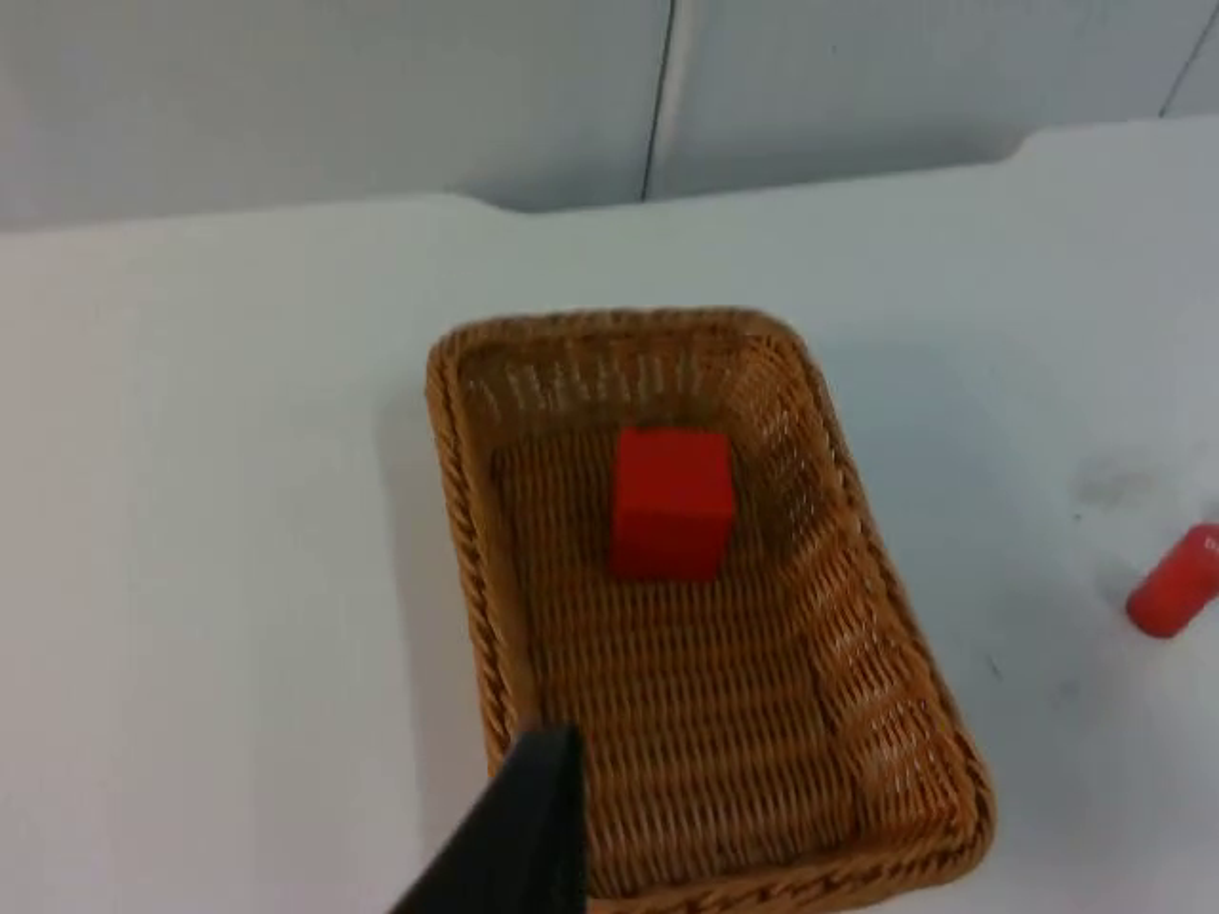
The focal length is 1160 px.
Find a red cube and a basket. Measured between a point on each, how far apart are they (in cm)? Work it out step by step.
Red cube: pixel (675, 471), depth ~ 52.1 cm
Basket: pixel (781, 756), depth ~ 50.2 cm
Gap across the image ~ 13.1 cm
Depth gap = 52.1 - 50.2 = 1.9 cm
Total distance = sqrt(gap across the image**2 + depth gap**2) = sqrt(13.1**2 + 1.9**2) = 13.2 cm
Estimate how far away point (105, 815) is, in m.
0.468
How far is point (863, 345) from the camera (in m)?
0.682
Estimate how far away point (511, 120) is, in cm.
69.5
